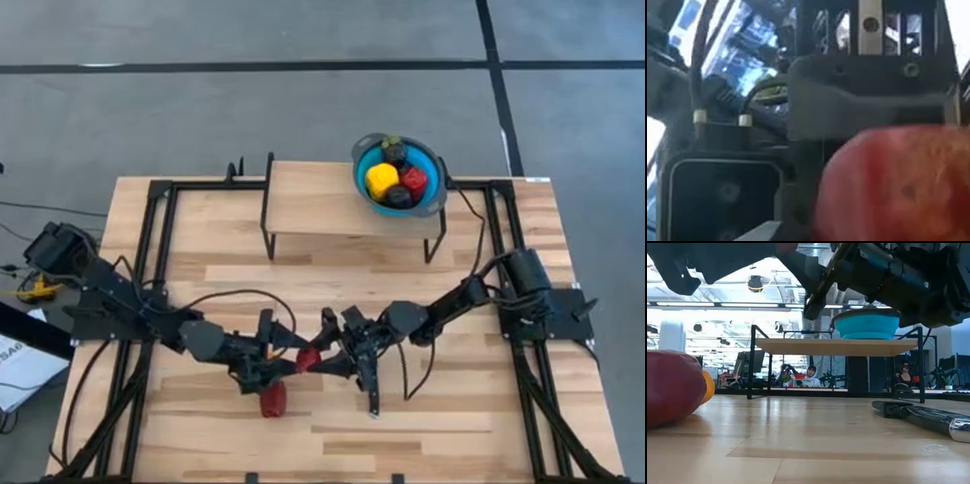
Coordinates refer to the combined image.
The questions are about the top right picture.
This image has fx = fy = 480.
For this image, is the camera closer to pixel (669,235) or not, when compared with pixel (658,77)? -> Yes.
For this image, is the camera closer to the fruit at (918,222) or not, when compared with pixel (734,125)? -> Yes.
For this image, is the camera closer to pixel (874,231) or not, when compared with pixel (904,13)? -> Yes.
For this image, is the camera closer to pixel (839,172) or not, when compared with pixel (801,64)? -> Yes.
